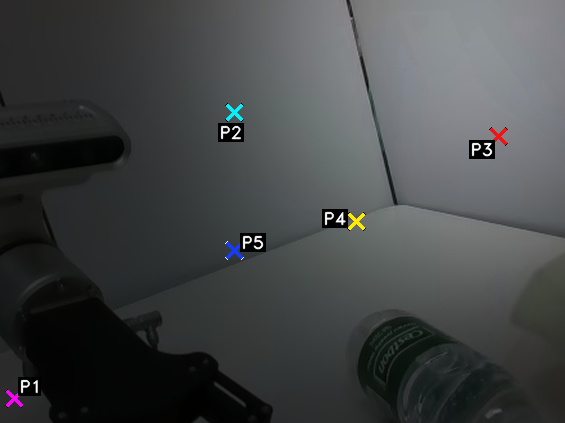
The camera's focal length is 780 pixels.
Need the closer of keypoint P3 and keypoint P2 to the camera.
keypoint P3
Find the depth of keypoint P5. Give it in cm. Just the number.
89.3
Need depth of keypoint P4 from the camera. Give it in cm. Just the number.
93.1
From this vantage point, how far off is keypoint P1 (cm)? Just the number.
67.2
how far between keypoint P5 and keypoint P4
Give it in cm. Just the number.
15.2
